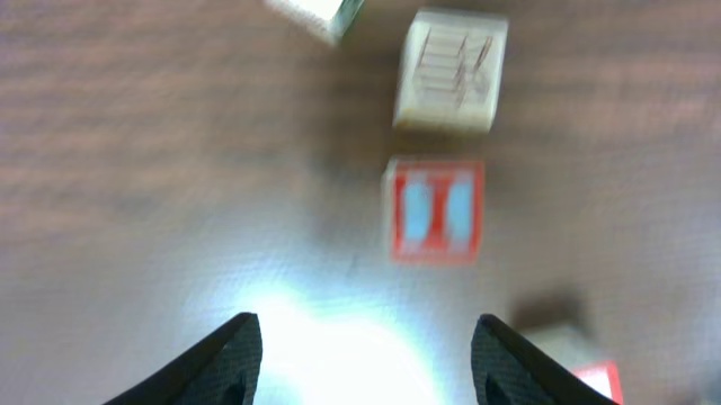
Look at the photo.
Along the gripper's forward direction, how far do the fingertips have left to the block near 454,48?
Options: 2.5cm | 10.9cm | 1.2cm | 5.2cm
5.2cm
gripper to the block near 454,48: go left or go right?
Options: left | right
right
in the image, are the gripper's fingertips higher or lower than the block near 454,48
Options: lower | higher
lower
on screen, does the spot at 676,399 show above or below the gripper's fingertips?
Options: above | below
below
